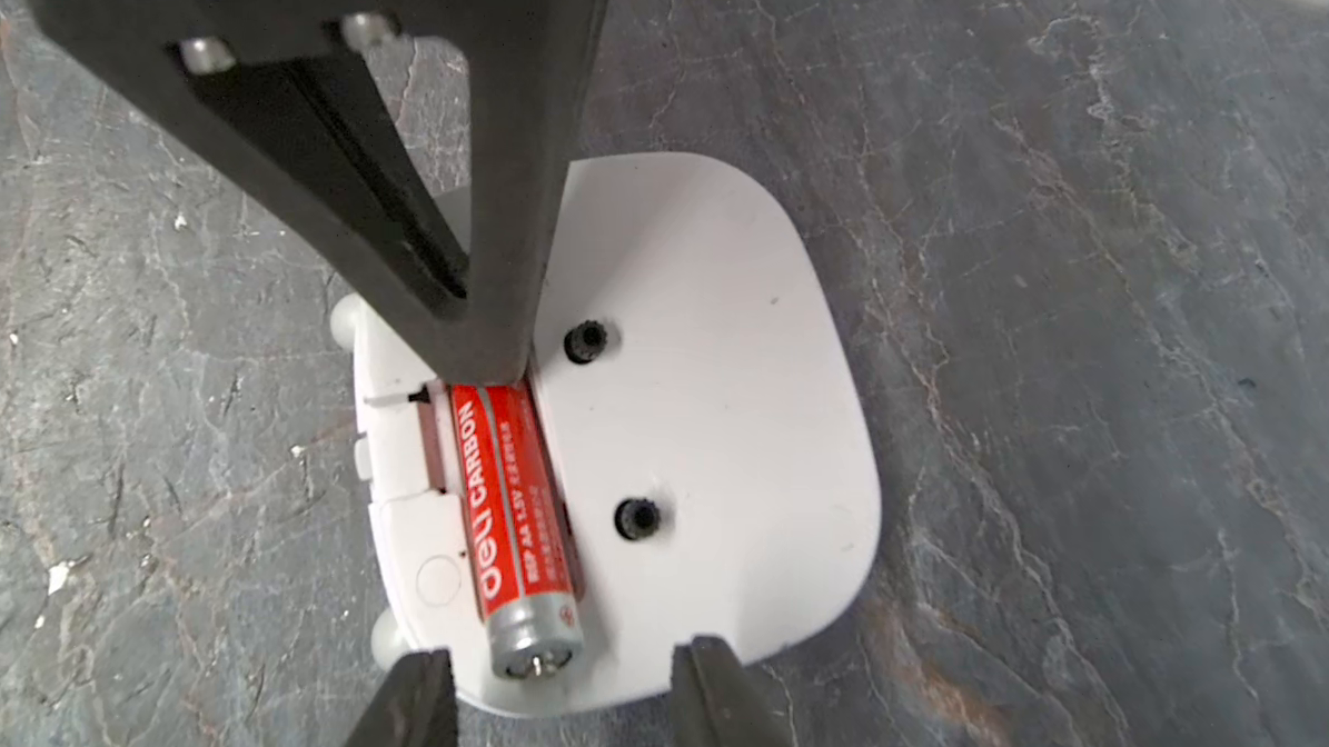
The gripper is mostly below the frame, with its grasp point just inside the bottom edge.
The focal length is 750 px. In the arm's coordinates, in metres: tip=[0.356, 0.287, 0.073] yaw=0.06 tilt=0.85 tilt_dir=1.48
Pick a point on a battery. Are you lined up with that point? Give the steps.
Battery: pixel (516, 520)
Where the gripper would land if lowered vertically: (538, 683)
Error right in the image: about -0.005 m
Error up in the image: about 0.023 m
Image right, in the arm's axes = (cos(yaw), sin(yaw)) = (cos(0.06), sin(0.06)) = (0.998, 0.060)
Image up, in the arm's axes = (-sin(yaw), cos(yaw)) = (-0.060, 0.998)
Move = error right * image right + error up * image up = -0.005 * (0.998, 0.060) + 0.023 * (-0.060, 0.998) = (-0.006, 0.023) m
Target = tip + move = (0.356, 0.287) + (-0.006, 0.023) = (0.350, 0.310) m
Distance to move = sqrt((-0.006)^2 + 0.023^2) = 0.024 m
Lined up (within 0.02 m)? 0.024 >= 0.02, so no
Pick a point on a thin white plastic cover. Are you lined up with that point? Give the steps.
Thin white plastic cover: pixel (716, 424)
Where the gripper would land if lowered vertically: (538, 683)
Error right in the image: about 0.035 m
Error up in the image: about 0.041 m
Image right, in the arm's axes = (cos(yaw), sin(yaw)) = (cos(0.06), sin(0.06)) = (0.998, 0.060)
Image up, in the arm's axes = (-sin(yaw), cos(yaw)) = (-0.060, 0.998)
Move = error right * image right + error up * image up = 0.035 * (0.998, 0.060) + 0.041 * (-0.060, 0.998) = (0.032, 0.043) m
Target = tip + move = (0.356, 0.287) + (0.032, 0.043) = (0.388, 0.330) m
Distance to move = sqrt(0.032^2 + 0.043^2) = 0.054 m
Lined up (within 0.02 m)? 0.054 >= 0.02, so no
